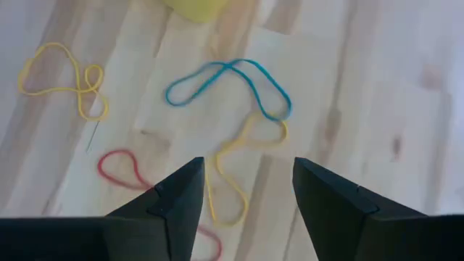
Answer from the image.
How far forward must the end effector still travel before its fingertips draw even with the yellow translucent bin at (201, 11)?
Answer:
Approx. 184 mm.
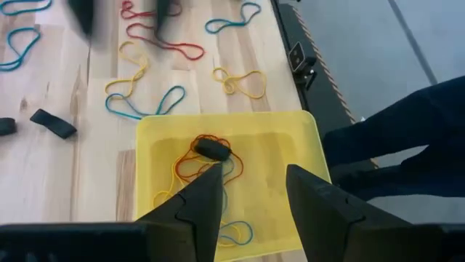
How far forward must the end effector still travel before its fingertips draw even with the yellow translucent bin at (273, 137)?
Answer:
Approx. 285 mm.
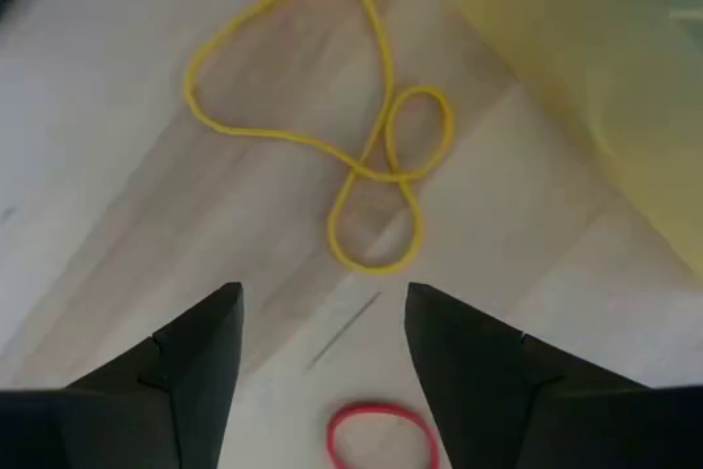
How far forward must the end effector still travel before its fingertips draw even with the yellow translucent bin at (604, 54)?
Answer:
Approx. 40 mm.
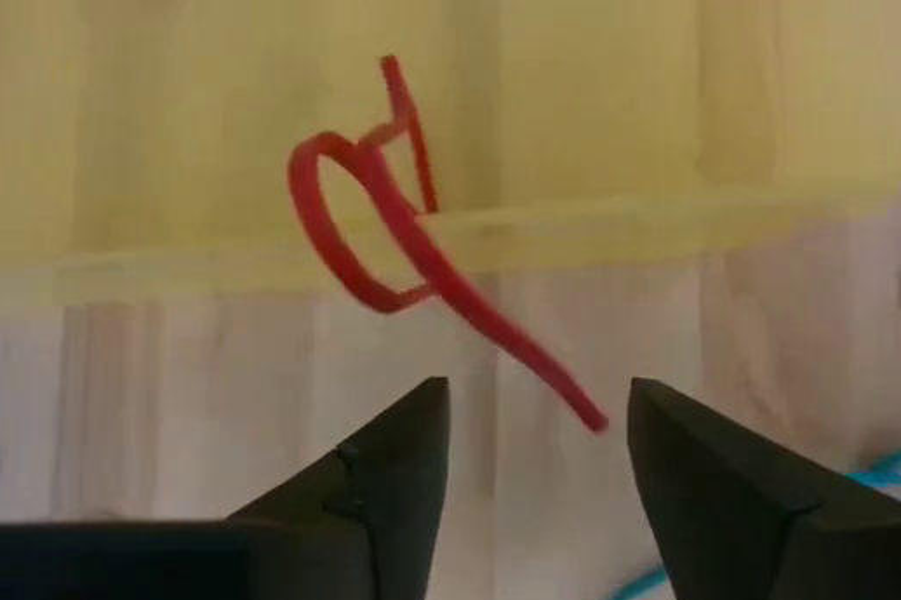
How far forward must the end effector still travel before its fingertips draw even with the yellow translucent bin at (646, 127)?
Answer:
Approx. 38 mm.
